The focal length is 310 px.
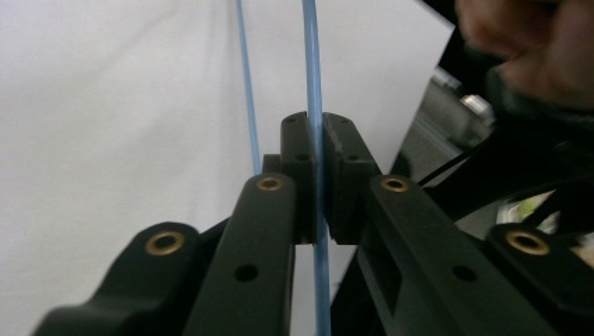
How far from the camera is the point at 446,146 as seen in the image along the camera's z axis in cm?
148.1

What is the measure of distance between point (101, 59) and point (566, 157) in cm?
41.0

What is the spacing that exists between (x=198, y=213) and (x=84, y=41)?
14.5 centimetres

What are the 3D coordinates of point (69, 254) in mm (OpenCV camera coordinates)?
(-118, 44, 156)

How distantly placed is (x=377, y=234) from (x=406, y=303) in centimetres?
2.0

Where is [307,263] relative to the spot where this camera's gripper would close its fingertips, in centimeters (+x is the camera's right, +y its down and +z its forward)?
(0.2, 6.9, 9.6)

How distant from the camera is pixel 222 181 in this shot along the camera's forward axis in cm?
20.5

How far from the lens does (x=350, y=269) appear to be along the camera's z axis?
213 millimetres

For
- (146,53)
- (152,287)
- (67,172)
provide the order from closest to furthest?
(152,287) < (67,172) < (146,53)

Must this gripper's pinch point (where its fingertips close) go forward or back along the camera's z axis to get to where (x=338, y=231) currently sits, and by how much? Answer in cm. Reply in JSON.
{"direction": "back", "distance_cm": 1.8}

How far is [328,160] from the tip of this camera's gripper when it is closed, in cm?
1.3

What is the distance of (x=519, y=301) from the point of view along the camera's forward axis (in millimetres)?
43

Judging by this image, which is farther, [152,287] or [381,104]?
[381,104]

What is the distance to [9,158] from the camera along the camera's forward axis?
6.41 inches

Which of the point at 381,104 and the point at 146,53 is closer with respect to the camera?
the point at 146,53

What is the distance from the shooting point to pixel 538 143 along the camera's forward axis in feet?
0.971

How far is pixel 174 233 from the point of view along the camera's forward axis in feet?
0.199

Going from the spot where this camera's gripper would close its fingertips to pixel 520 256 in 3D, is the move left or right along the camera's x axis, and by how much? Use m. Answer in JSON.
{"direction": "right", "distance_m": 0.036}

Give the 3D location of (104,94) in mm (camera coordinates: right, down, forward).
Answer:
(-127, -48, 198)

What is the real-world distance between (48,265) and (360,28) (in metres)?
0.345

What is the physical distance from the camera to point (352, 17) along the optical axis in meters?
0.348

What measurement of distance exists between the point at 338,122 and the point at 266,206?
5.2 cm

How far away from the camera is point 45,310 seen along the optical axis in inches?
5.64

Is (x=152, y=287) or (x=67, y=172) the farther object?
(x=67, y=172)

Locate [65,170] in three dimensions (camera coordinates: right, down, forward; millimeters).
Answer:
(-132, 1, 171)

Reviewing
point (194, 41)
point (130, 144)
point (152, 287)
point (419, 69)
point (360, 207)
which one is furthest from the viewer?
point (419, 69)
